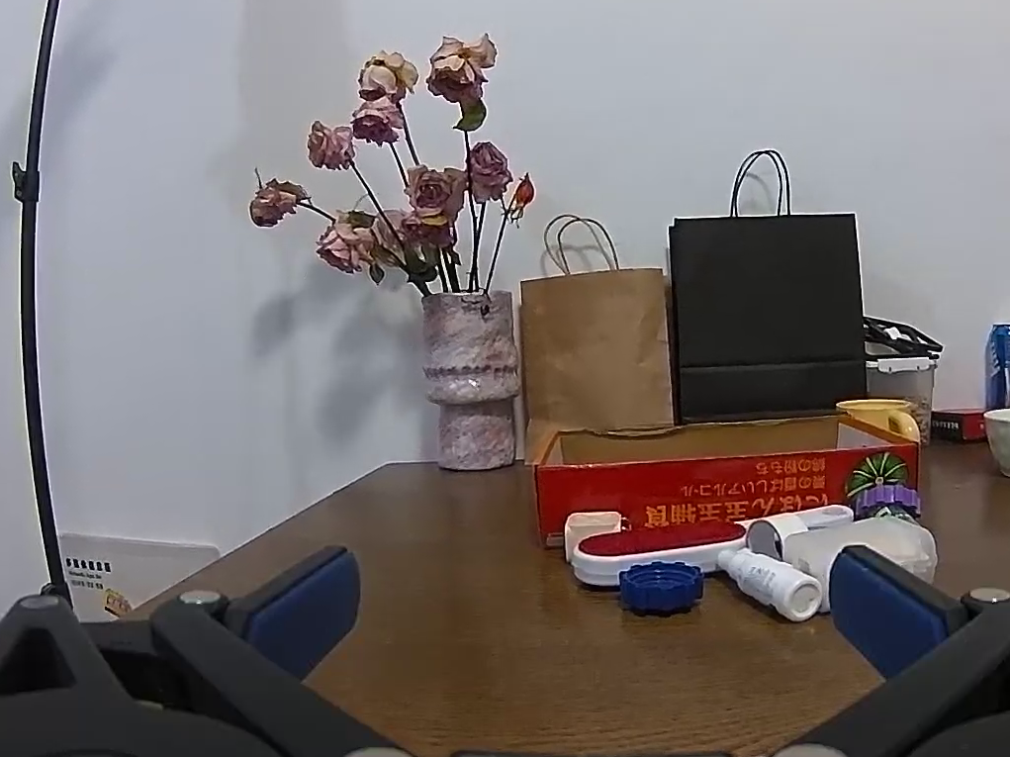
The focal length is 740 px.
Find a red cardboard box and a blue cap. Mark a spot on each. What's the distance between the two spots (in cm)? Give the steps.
Red cardboard box: pixel (746, 467), depth ≈ 58.8 cm
Blue cap: pixel (652, 587), depth ≈ 44.2 cm
Offset in the image plane ≈ 10.3 cm
Depth offset = 58.8 − 44.2 = 14.6 cm
Straight-line distance = √(offset in the image plane² + depth offset²) = √(10.3² + 14.6²) = 17.9 cm
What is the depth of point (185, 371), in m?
1.117
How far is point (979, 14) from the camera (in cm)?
100.7
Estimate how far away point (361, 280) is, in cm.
109.3
